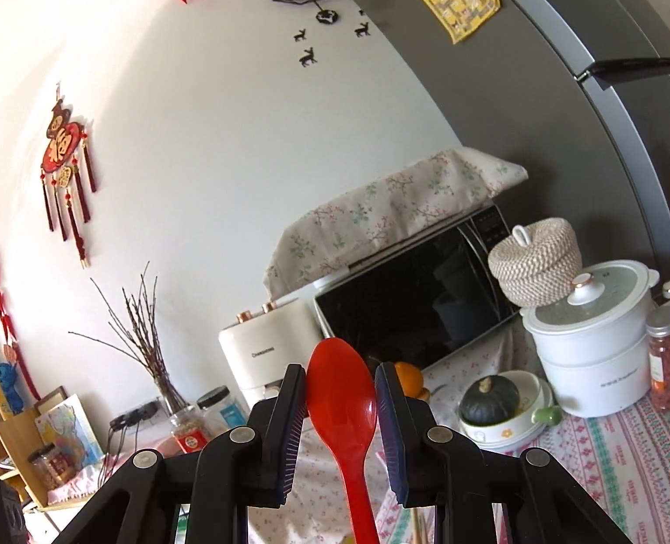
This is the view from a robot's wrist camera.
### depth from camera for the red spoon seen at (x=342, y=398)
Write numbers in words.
Five inches.

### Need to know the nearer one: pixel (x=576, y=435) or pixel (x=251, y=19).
Pixel (x=576, y=435).

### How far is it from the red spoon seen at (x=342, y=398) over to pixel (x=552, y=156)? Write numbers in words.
Thirty-one inches.

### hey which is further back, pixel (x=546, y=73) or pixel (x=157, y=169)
Pixel (x=157, y=169).

